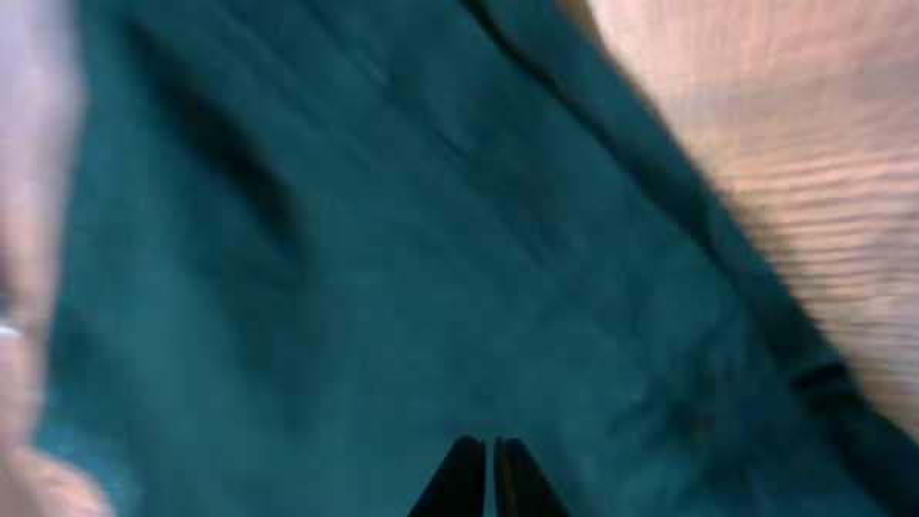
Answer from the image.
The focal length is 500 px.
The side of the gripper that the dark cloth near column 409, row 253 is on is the left.
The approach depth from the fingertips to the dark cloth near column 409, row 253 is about 8 centimeters.
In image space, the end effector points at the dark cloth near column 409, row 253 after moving up.
